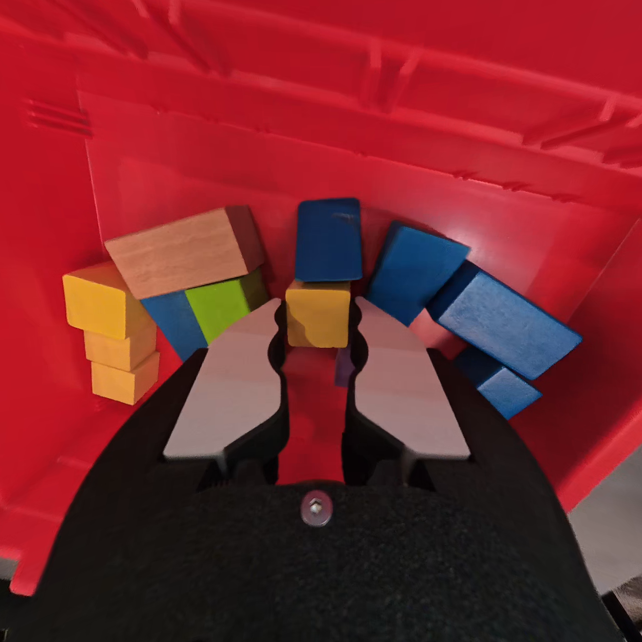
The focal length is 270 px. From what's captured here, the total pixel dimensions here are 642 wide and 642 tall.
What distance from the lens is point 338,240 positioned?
12.2 centimetres

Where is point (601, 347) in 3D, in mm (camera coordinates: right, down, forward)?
(134, 13, 129)

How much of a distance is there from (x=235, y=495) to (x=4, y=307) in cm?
14.2

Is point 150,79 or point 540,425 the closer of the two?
point 150,79

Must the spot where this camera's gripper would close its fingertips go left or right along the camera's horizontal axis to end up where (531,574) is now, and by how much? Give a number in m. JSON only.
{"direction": "right", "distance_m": 0.034}

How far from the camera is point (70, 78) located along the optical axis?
106 mm

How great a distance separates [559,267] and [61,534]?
0.654 ft

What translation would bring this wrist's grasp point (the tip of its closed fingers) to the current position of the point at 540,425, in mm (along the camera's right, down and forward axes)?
(125, 68, 8)

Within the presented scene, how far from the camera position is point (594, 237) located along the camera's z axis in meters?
0.127

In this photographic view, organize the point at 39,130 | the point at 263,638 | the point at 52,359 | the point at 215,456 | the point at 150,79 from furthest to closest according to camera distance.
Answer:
the point at 52,359 → the point at 39,130 → the point at 150,79 → the point at 215,456 → the point at 263,638

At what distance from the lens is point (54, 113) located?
0.371 ft

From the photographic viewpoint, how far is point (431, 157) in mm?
106

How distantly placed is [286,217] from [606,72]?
0.113m

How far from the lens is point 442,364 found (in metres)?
0.087

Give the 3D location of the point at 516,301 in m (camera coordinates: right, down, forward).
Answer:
(0.084, -0.008, 0.115)

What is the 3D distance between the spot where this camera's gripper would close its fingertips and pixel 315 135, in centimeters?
7.4

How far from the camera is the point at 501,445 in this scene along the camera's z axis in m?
0.064

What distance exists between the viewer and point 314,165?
4.96 inches

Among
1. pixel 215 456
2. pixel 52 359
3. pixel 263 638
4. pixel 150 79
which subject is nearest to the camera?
pixel 263 638

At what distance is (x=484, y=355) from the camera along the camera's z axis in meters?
0.143

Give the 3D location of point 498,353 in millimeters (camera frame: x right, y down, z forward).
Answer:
(83, 15, 127)

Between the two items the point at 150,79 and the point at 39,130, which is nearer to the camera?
the point at 150,79

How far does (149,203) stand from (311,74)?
0.371 ft

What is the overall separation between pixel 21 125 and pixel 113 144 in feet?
0.101

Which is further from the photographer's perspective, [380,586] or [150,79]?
[150,79]

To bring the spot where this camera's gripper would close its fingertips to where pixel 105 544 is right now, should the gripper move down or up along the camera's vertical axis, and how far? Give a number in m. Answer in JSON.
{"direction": "down", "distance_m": 0.049}

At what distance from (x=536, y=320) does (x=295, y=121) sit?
129 mm
